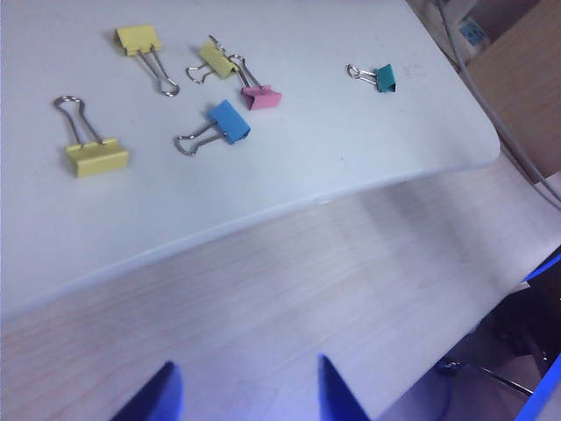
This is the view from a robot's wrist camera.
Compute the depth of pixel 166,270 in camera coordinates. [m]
0.252 metres
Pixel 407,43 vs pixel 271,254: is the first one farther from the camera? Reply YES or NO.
YES
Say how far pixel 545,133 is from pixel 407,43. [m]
0.235 metres
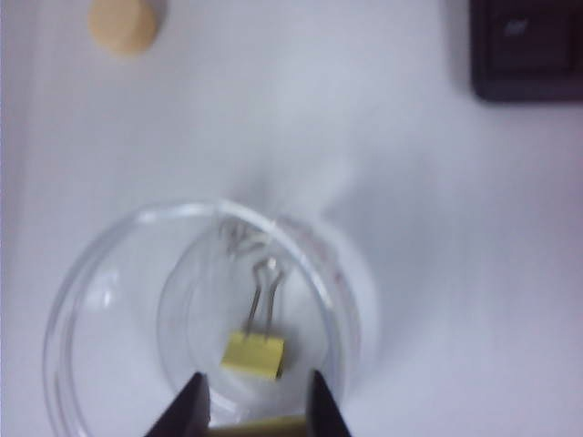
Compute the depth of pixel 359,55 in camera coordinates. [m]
0.185 metres
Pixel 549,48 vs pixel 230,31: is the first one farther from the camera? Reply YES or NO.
NO
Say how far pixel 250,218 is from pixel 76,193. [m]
0.097 metres
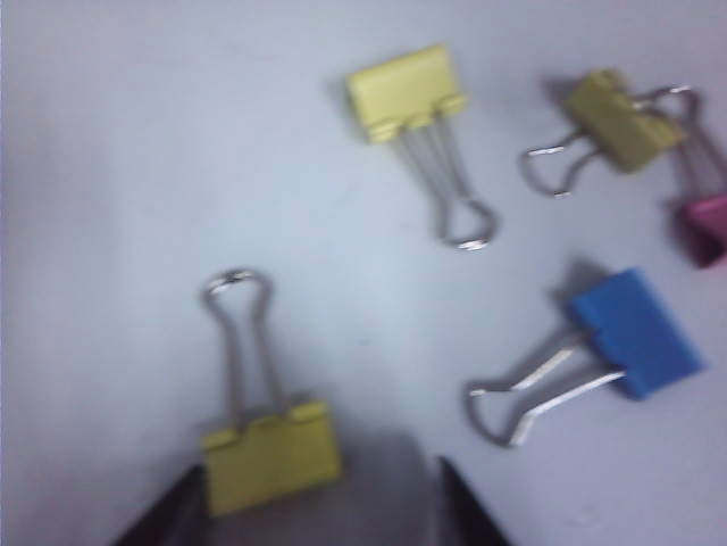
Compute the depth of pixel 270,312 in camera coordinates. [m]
0.108 metres
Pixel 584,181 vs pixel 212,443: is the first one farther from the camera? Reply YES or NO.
YES
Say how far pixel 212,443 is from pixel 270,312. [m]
0.028 metres
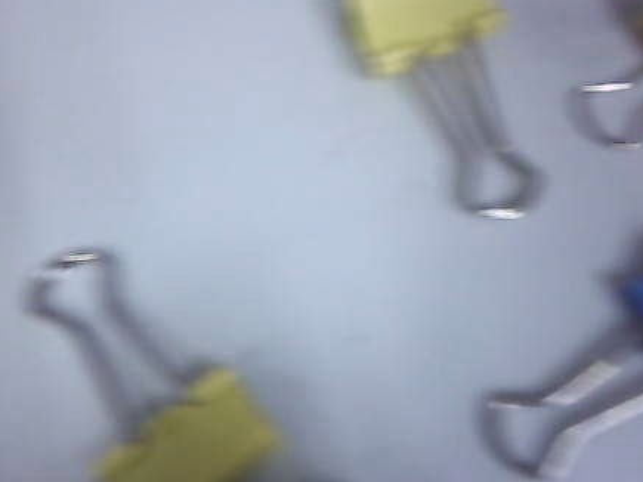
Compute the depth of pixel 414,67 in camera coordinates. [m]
0.119 metres
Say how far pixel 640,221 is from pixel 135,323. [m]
0.085 metres
